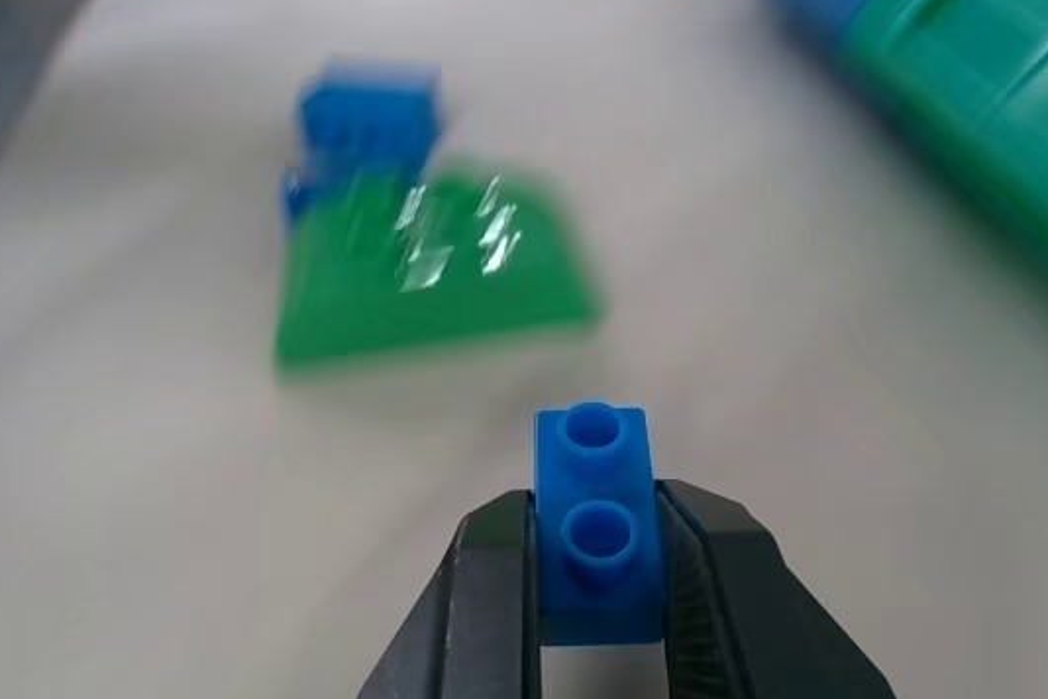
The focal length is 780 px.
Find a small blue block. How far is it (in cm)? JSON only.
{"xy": [599, 546], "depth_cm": 9.2}
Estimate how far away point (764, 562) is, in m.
0.075
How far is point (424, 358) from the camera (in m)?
0.148
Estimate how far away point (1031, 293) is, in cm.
15.0
